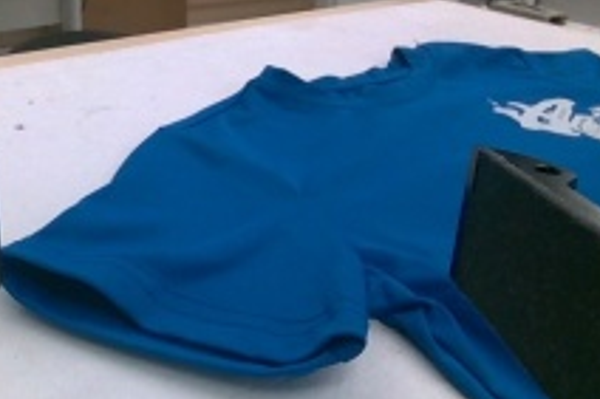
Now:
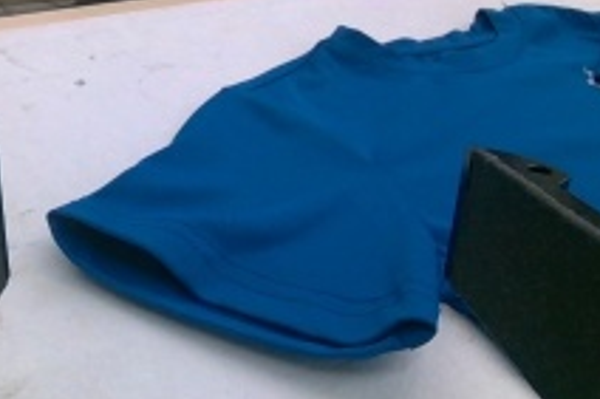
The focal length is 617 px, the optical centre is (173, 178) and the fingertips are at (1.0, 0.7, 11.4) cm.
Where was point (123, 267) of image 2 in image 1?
[67, 303]
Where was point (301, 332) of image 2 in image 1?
[242, 354]
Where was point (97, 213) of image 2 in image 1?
[41, 252]
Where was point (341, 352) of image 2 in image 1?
[280, 370]
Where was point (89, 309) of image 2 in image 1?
[36, 346]
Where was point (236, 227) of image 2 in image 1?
[175, 259]
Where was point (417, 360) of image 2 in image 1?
[351, 373]
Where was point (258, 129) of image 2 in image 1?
[194, 165]
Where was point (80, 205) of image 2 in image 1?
[24, 244]
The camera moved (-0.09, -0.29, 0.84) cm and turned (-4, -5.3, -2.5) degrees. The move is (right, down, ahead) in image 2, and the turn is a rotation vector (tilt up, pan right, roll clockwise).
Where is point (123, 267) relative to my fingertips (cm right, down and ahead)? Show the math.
Same point in image 1: (67, 303)
Lens distortion: small
Corrected for the turn = (67, 303) rotated by (4, 5.3, 2.5) degrees = (122, 254)
Shift in y = 254 - 267 = -13 px
Pixels from centre = 254 - 178 = 76 px
Depth = (focal length × move down - pixels from centre × move ahead) / shift = (617 × (-0.29) - 76 × 0.84) / (-13) = (-178.93 - 63.84) / (-13) = -242.77 / (-13) = 18.7 cm
Right of the camera = (x - centre x) × depth / focal length = (123 - 173) × 18.7 / 617 = -1.5 cm
Down from the camera = (y - centre y) × depth / focal length = (267 - 178) × 18.7 / 617 = 2.7 cm
From the fingertips = (right, down, depth) - fingertips = (-1.5, 2.7, 18.7) - (1.0, 0.7, 11.4) = (-2.5, 2.0, 7.3) cm
Would the fingertips close on that exact spot? no
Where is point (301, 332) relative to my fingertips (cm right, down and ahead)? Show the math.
Same point in image 1: (242, 354)
Lens distortion: small
Corrected for the turn = (242, 354) rotated by (4, 5.3, 2.5) degrees = (292, 314)
Shift in y = 314 - 332 = -18 px
Pixels from centre = 314 - 178 = 136 px
Depth = (focal length × move down - pixels from centre × move ahead) / shift = (617 × (-0.29) - 136 × 0.84) / (-18) = (-178.93 - 114.24) / (-18) = -293.17 / (-18) = 16.3 cm
Right of the camera = (x - centre x) × depth / focal length = (301 - 173) × 16.3 / 617 = 3.4 cm
Down from the camera = (y - centre y) × depth / focal length = (332 - 178) × 16.3 / 617 = 4.1 cm
From the fingertips = (right, down, depth) - fingertips = (3.4, 4.1, 16.3) - (1.0, 0.7, 11.4) = (2.4, 3.4, 4.9) cm
Would the fingertips close on that exact spot? no
